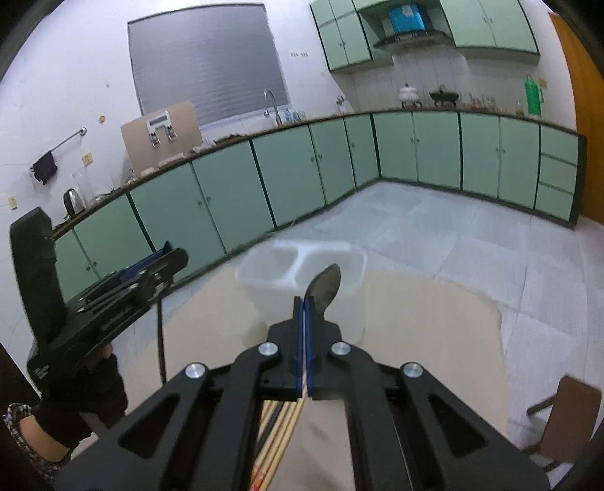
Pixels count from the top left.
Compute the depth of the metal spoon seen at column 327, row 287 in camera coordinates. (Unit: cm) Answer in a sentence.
The depth of the metal spoon seen at column 327, row 287 is 13.6 centimeters.
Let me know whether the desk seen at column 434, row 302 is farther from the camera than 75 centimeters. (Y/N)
N
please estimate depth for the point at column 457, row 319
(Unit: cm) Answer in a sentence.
The point at column 457, row 319 has a depth from the camera of 26.7 centimeters.
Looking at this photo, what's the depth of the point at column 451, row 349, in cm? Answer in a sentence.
Relative to the camera, the point at column 451, row 349 sits at a depth of 23.3 centimeters.
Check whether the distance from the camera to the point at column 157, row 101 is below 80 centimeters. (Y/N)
N
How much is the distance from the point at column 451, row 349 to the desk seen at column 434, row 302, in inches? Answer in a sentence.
Taking depth into account, the point at column 451, row 349 and the desk seen at column 434, row 302 are 3.5 inches apart.
